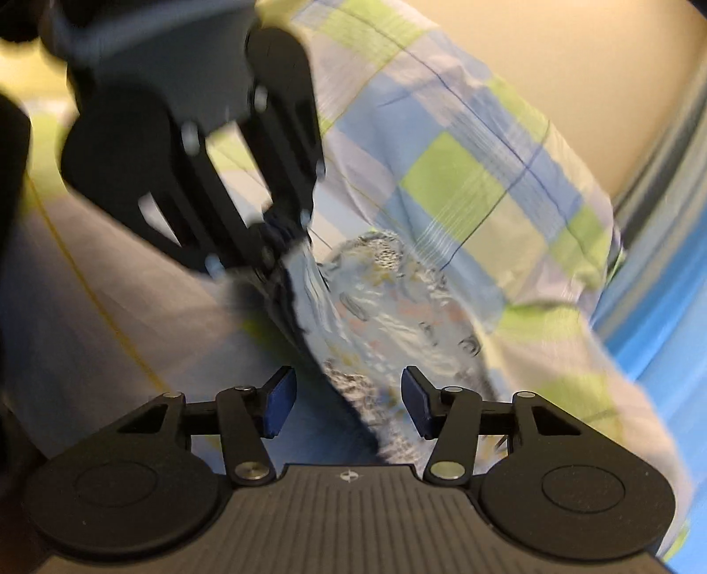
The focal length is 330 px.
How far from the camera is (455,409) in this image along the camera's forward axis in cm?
8.3

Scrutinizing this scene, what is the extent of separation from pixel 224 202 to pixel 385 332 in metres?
0.227

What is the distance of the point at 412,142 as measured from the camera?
1.827ft

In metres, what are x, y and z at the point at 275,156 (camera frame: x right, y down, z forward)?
(-0.034, -0.065, 0.140)

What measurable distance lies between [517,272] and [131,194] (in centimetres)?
67.9

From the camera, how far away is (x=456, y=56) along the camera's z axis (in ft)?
1.676

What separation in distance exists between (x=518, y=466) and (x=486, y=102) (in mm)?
678

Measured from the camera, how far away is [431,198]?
59.3 cm

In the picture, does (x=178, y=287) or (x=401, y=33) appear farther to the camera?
(x=401, y=33)

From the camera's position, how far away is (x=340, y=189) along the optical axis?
1.972ft

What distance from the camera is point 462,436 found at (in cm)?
6.9

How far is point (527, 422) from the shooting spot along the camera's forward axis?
70 millimetres

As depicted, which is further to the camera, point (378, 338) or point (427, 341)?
point (427, 341)

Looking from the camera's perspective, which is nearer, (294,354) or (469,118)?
(294,354)

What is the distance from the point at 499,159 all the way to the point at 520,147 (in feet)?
0.199

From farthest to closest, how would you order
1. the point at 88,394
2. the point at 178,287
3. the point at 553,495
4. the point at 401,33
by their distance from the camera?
the point at 401,33, the point at 178,287, the point at 88,394, the point at 553,495

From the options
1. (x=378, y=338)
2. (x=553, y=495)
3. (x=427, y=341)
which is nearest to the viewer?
(x=553, y=495)

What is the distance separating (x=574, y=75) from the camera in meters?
0.695

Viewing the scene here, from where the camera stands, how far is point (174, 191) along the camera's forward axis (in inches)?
4.00

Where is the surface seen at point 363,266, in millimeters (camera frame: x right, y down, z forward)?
(16, -36, 374)

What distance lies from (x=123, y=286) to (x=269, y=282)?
114 mm

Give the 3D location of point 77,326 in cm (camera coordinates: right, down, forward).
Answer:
(-16.2, 1.7, 14.8)

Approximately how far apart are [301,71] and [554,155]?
65.1 centimetres
